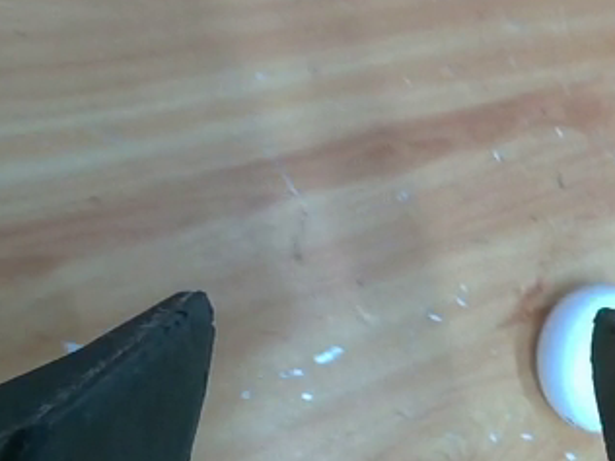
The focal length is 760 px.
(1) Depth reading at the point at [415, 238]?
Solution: 23.8cm.
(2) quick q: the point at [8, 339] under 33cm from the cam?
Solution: Yep.
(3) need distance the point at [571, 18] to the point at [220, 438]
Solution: 18.8cm.
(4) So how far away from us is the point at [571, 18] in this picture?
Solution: 26.7cm.
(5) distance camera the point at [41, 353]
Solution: 19.7cm.
